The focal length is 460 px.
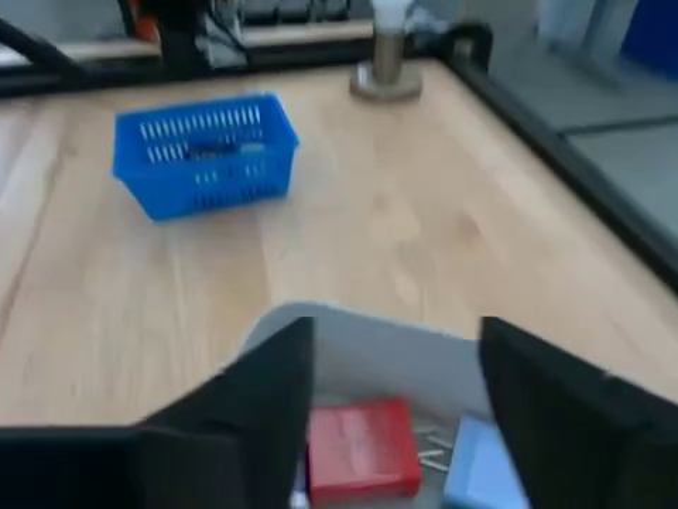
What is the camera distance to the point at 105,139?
51.7 cm

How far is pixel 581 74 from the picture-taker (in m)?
2.63

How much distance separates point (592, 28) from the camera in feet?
8.50

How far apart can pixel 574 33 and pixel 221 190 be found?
10.307 ft

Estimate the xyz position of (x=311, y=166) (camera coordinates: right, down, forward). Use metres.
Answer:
(-0.028, -0.091, 0.476)

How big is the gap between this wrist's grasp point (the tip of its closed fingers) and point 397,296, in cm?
24.2

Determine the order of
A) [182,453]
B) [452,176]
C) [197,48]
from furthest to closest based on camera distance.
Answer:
[197,48] → [452,176] → [182,453]

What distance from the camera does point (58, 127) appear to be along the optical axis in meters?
0.54

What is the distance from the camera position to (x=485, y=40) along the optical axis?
0.68m

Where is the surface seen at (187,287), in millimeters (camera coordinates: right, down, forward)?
(-117, 26, 356)

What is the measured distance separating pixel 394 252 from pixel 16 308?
29.0 centimetres

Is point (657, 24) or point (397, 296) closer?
point (397, 296)

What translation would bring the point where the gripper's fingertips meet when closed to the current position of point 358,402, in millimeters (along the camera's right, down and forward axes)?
(-2, 72, 175)

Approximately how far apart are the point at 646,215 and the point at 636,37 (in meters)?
3.07

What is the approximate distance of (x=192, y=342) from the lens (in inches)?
12.56

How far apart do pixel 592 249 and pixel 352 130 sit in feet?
0.93

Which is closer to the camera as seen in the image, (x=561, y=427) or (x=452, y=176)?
(x=561, y=427)

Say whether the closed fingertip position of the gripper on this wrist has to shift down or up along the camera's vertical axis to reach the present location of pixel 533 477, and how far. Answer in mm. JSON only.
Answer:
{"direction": "down", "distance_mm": 20}

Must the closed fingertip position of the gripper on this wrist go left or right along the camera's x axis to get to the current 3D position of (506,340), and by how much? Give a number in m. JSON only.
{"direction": "right", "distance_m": 0.019}

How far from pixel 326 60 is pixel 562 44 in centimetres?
282.8

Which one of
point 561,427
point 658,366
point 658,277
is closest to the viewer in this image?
point 561,427

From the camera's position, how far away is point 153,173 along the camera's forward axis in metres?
0.37

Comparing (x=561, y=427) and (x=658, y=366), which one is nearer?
(x=561, y=427)

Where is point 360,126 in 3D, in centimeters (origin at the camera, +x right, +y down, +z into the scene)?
(2.6, -14.9, 53.5)

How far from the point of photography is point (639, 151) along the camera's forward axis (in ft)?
6.65

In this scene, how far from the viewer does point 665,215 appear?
1.71m

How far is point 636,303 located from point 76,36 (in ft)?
9.98
